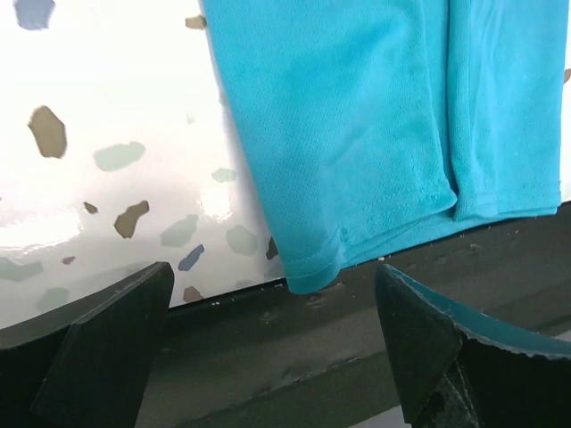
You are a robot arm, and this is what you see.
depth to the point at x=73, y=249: 151 mm
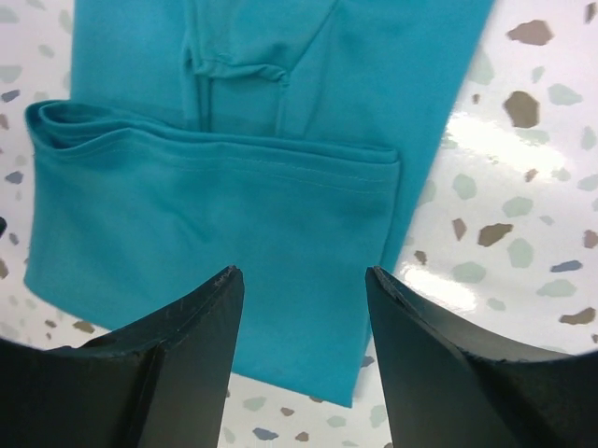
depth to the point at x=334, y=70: 204 mm
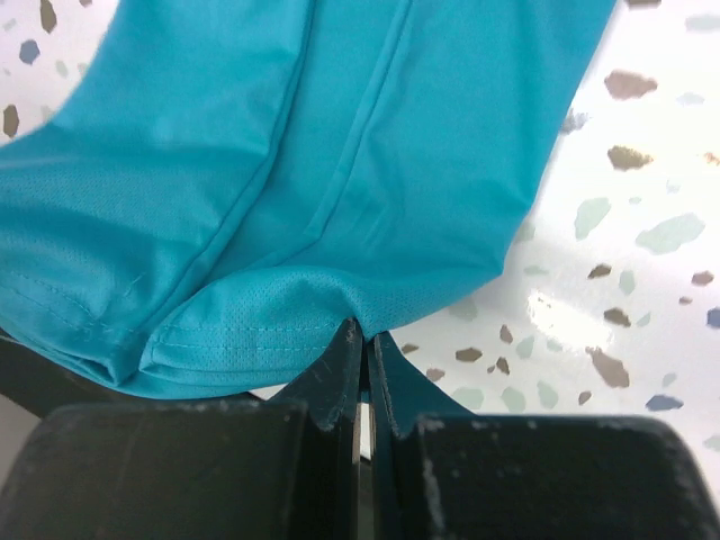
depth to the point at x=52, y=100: 264 mm
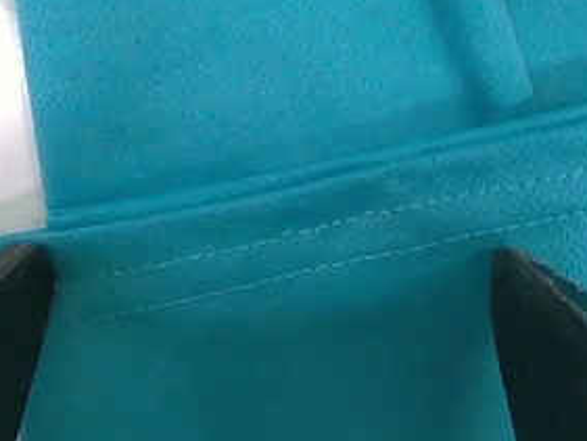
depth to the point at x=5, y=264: 135 mm
